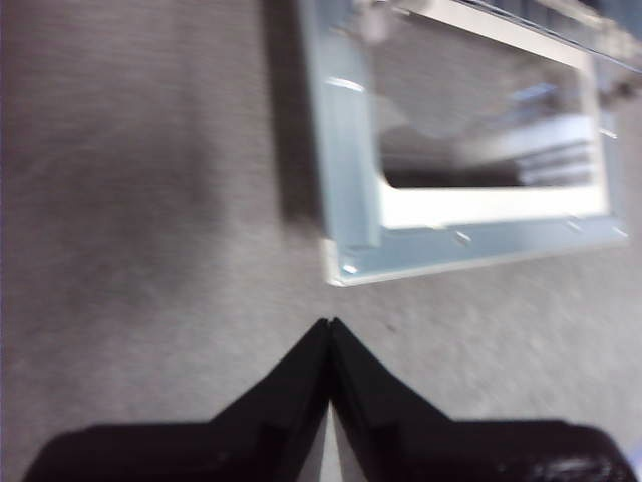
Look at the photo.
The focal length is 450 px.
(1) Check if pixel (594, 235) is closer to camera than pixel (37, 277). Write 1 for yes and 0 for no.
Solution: 0
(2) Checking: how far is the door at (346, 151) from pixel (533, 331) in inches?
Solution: 9.9 in.
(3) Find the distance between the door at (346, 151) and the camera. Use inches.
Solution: 7.5 in.
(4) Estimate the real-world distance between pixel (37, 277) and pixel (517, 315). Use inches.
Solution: 12.2 in.
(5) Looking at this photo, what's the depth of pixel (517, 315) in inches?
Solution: 13.6 in.
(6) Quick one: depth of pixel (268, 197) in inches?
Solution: 8.7 in.
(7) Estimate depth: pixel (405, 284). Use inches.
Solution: 10.9 in.
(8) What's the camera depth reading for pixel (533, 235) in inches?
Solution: 11.0 in.
